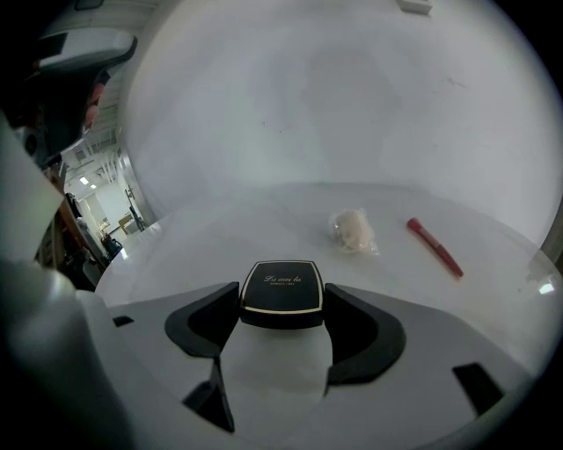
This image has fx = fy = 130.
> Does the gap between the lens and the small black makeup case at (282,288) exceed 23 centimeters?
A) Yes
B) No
B
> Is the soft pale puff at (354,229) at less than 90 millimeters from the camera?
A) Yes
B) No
B
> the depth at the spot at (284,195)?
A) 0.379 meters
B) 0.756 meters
A
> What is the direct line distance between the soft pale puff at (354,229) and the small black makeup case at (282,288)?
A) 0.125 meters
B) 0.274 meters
A
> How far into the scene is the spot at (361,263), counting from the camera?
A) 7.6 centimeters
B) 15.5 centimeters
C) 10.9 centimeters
B
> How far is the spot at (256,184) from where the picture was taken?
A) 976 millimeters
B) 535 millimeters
B
